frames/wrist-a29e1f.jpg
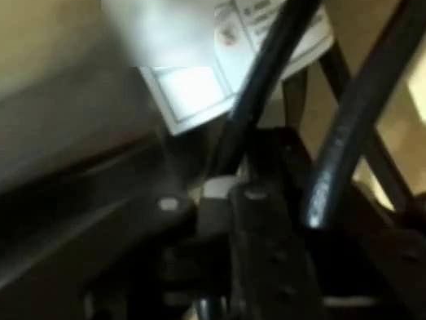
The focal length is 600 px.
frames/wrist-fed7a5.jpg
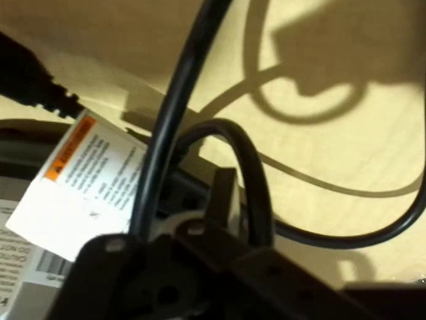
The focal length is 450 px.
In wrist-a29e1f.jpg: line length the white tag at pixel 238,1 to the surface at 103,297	8 cm
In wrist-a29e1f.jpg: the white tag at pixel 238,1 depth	15 cm
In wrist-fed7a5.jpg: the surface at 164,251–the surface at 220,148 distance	17 cm
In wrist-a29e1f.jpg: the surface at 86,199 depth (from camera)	14 cm
